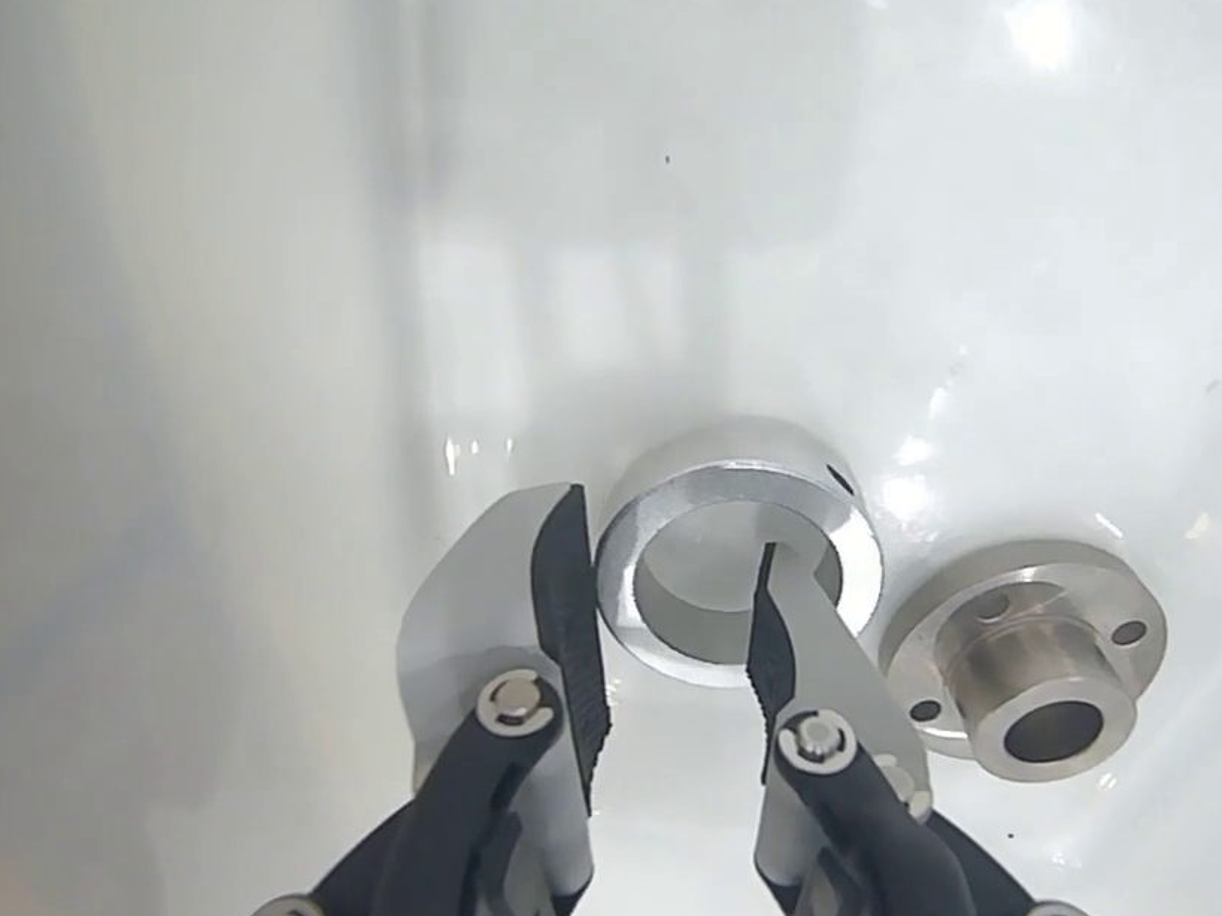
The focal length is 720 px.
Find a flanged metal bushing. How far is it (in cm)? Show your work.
Pixel: (1028, 661)
Opposite edges: (974, 758), (1067, 540)
Span in pixels = sqrt((1067 - 974)^2 + (758 - 540)^2) = 237 px
Real span: about 4.6 cm
Depth = focal length * real span / span in pixels = 720 * 4.6 / 237 = 14.0 cm
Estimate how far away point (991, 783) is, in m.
0.181
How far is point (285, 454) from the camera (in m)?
0.128
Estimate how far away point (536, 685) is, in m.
0.090
